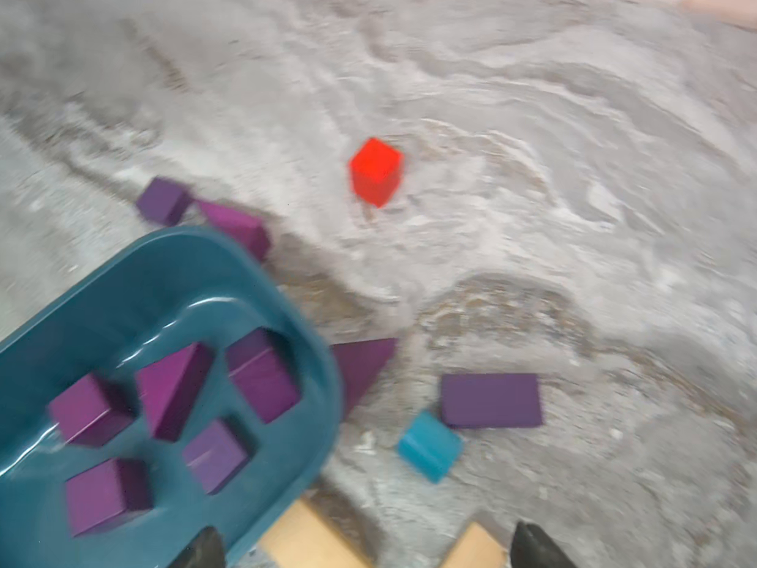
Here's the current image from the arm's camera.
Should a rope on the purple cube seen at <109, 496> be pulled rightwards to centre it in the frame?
yes

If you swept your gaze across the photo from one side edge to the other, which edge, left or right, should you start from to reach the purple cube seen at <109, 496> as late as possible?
right

